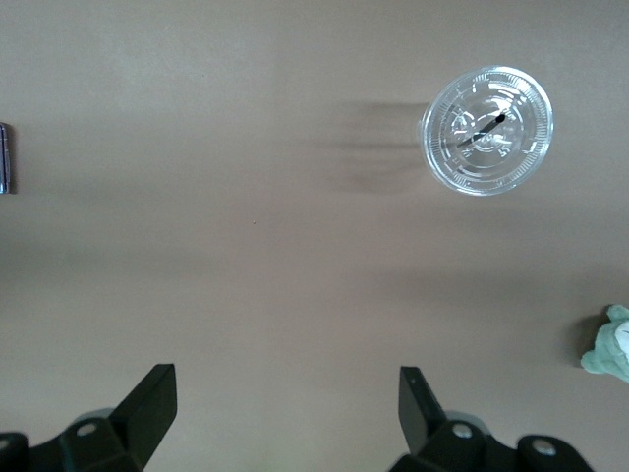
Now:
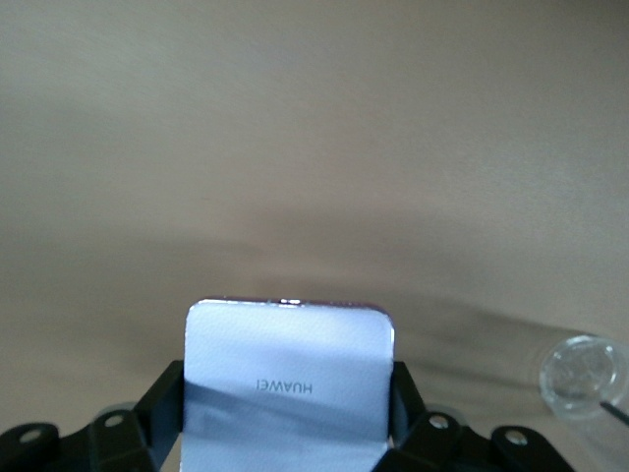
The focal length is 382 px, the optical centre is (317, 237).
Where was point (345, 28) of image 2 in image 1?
out of view
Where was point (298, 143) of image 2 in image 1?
[240, 31]
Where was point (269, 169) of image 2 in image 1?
[230, 50]
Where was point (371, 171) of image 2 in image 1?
[282, 36]
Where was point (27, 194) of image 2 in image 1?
[122, 96]
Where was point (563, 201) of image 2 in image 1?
[397, 22]
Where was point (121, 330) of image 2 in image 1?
[181, 159]
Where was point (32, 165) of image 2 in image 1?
[121, 80]
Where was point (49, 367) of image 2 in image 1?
[152, 187]
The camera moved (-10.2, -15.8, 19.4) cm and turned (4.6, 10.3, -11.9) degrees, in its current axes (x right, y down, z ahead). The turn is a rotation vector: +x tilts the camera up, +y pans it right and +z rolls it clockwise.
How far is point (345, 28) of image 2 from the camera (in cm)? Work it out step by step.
Match in image 1: out of view, so can't triangulate
Estimated depth ≈ 20.7 cm
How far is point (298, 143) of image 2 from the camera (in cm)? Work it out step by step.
Match in image 1: (240, 31)
Lens distortion: small
Corrected for the turn = (240, 31) rotated by (-4.6, -10.3, 11.9) degrees = (213, 43)
Disparity in y = 43 - 143 = -100 px
Pixels from centre = 43 - 237 = -194 px
Depth = (focal length · move down - pixels from centre · move ahead) / disparity = (382 · (-15.8) - (-194) · 19.4) / (-100) = (-6035.6 - (-3763.6)) / (-100) = -2272 / (-100) = 22.7 cm
